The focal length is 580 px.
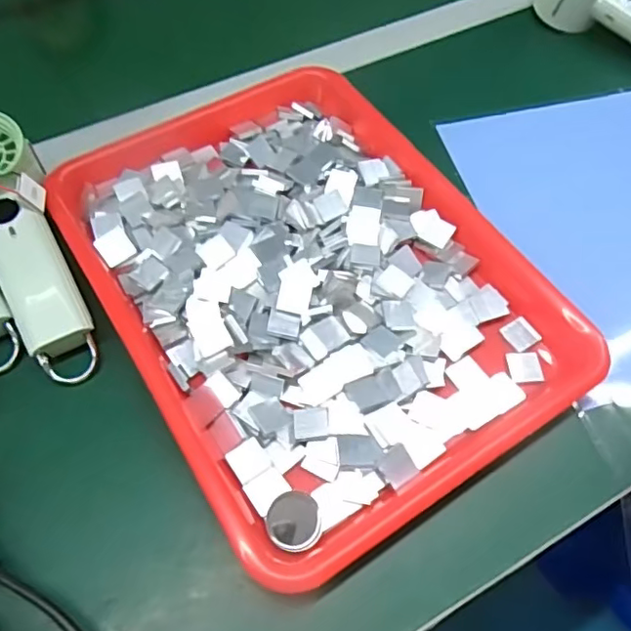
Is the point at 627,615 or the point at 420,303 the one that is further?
the point at 627,615

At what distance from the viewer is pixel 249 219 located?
1.337 ft

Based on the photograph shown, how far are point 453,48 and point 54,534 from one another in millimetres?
548

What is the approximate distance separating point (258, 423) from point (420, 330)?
0.120 metres

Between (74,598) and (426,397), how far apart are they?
223 mm

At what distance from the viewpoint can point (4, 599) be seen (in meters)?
0.296

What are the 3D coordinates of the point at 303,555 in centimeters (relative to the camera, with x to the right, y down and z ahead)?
(-0.6, 12.4, 30.1)

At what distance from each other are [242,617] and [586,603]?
903 mm

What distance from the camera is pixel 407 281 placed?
1.276ft

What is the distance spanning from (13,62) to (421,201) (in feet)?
3.326

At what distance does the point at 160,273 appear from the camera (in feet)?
1.248

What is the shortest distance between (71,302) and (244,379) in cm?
12.2

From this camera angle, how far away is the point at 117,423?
1.175ft

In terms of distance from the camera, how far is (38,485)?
1.092 ft

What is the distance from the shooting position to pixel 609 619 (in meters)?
0.971

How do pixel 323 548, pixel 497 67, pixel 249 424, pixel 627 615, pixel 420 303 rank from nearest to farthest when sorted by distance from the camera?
1. pixel 323 548
2. pixel 249 424
3. pixel 420 303
4. pixel 497 67
5. pixel 627 615

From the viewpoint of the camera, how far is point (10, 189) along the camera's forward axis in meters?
0.372

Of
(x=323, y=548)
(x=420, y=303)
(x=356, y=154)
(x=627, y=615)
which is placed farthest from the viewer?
(x=627, y=615)

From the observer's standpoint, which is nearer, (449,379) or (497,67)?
(449,379)

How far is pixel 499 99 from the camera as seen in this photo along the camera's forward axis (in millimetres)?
601

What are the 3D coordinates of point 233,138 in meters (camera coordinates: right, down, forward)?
(-0.064, -0.140, 0.457)

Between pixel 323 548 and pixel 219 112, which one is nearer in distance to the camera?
pixel 323 548

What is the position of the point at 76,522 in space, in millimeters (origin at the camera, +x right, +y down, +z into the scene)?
(-135, 116, 327)
